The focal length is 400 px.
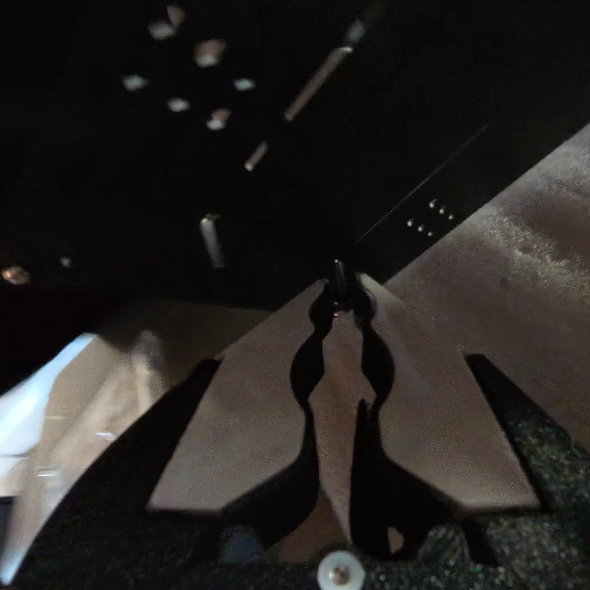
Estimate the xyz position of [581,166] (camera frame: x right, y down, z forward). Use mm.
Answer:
(101, -45, 131)

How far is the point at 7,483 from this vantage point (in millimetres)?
1920

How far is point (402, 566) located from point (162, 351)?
0.305 m

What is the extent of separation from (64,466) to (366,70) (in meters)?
0.443

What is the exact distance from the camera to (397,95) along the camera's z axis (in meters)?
0.093

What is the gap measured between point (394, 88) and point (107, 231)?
0.075m

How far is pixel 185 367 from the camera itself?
29.7 cm

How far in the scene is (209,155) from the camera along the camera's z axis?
0.093 metres

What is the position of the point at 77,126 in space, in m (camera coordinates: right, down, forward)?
(-0.039, -0.030, 0.081)

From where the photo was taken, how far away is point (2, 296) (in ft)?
0.824

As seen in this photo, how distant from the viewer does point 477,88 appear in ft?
0.324

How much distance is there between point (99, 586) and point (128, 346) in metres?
0.353

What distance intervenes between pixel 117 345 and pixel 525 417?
39.9 centimetres

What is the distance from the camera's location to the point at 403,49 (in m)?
0.084

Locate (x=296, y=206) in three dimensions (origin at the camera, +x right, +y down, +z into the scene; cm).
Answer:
(0.1, -2.5, 11.6)

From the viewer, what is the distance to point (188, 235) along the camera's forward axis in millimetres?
111

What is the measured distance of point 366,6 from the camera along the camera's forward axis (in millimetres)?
74
